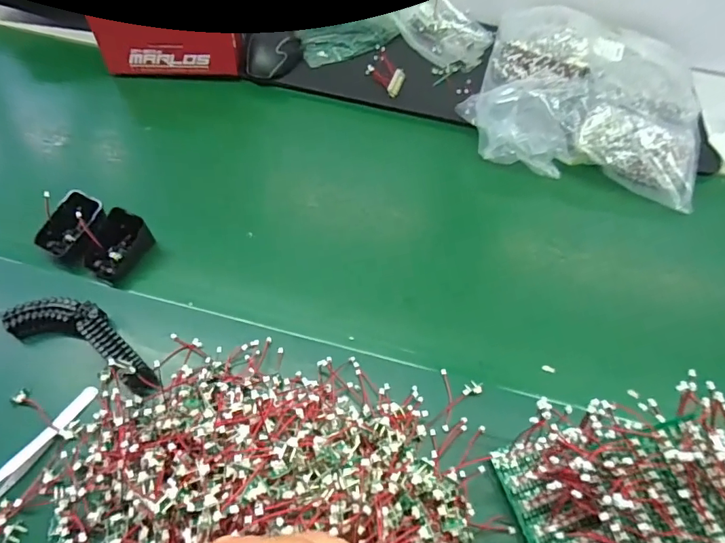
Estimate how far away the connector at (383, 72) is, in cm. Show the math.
Edge pixels: (367, 64), (398, 95)
Actual size: about 6.7 cm
Size in the image = sqrt((398 - 367)^2 + (95 - 64)^2) = 44 px
Focal length: about 450 px
Distance = focal length * actual size / size in the image = 450 * 6.7 / 44 = 68.5 cm
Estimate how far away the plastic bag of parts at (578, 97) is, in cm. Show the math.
Edge pixels: (456, 107), (696, 172)
Actual size: about 35.3 cm
Size in the image = sqrt((696 - 456)^2 + (172 - 107)^2) = 249 px
Distance = focal length * actual size / size in the image = 450 * 35.3 / 249 = 63.8 cm
